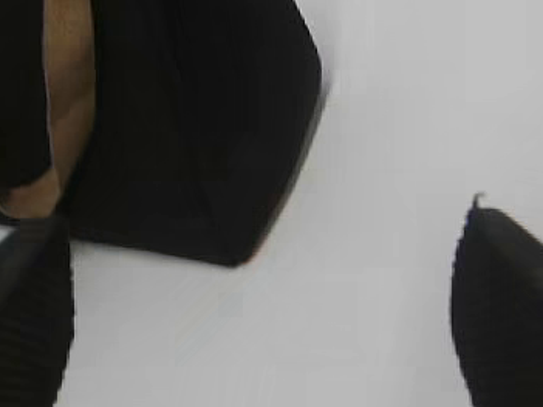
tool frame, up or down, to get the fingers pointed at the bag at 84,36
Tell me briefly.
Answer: Shift down.
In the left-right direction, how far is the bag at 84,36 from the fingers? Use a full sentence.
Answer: Measured sideways from the fingers, the position of the bag at 84,36 is 80mm to the left.
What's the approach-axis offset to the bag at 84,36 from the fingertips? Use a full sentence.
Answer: The axial distance from the jaws to the bag at 84,36 is 243mm.
